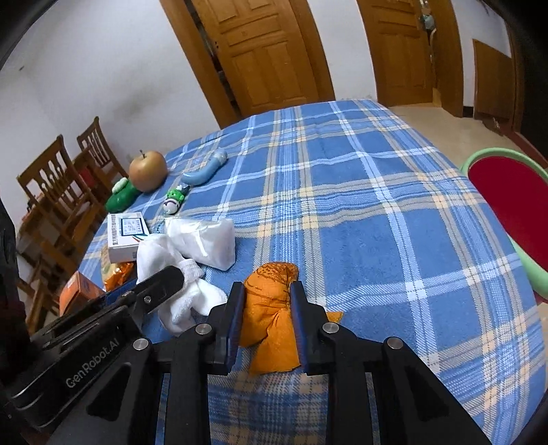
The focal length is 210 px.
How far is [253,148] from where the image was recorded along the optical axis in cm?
27.3

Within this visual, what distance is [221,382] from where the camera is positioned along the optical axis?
0.329 feet

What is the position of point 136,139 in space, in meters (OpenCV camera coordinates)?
(-1.294, -0.924, 1.615)

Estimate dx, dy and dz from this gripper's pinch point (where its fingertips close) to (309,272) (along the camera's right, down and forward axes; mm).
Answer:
(25, -12, 4)

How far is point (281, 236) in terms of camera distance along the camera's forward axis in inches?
6.25

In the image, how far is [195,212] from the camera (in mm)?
217

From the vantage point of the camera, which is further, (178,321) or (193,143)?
(193,143)

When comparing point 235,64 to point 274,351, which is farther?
point 235,64

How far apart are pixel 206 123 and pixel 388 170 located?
1.749 metres

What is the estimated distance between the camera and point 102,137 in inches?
49.53

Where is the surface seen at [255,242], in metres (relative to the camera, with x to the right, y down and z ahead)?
(-0.011, 0.006, 0.163)

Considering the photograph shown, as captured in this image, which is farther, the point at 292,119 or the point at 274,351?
the point at 292,119

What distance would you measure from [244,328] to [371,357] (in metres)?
0.066

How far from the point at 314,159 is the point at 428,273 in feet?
0.527

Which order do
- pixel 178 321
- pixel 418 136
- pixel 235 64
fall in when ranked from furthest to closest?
pixel 235 64, pixel 418 136, pixel 178 321

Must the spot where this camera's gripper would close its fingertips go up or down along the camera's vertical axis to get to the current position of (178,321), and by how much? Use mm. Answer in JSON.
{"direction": "down", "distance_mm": 20}

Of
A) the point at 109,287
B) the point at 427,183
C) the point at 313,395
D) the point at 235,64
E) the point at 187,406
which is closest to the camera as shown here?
the point at 187,406

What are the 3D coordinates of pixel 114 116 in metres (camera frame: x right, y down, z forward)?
(-1.485, -1.125, 1.382)

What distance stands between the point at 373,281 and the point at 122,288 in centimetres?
17.2

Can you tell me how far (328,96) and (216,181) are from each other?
154.8cm

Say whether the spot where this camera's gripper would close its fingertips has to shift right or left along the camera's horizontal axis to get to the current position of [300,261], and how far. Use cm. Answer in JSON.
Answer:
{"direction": "right", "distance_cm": 2.0}

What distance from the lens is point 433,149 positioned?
0.172 meters

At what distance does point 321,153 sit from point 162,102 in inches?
70.90

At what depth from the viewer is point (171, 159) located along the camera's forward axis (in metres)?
0.377

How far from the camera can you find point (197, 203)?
227mm

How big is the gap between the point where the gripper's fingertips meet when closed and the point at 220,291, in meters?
0.035

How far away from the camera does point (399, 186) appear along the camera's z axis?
6.08 inches
